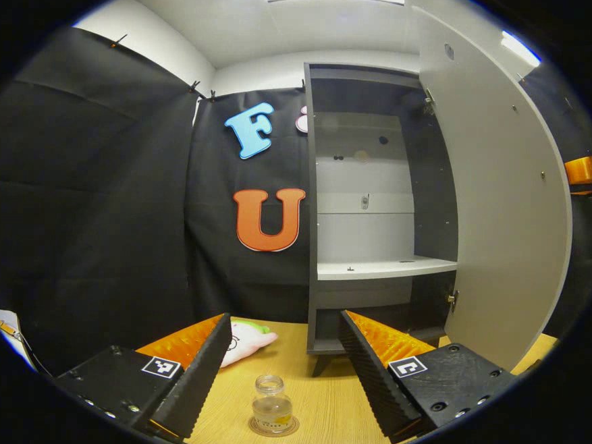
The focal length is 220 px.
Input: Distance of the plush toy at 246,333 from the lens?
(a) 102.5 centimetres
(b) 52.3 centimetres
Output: b
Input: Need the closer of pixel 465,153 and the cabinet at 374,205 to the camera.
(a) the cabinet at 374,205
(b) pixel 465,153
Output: b
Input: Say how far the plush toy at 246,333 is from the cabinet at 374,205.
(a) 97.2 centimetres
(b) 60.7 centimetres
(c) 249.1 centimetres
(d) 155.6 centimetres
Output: b
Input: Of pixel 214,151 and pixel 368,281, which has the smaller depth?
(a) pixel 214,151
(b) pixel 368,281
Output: b
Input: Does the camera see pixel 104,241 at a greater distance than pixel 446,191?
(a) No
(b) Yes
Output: b
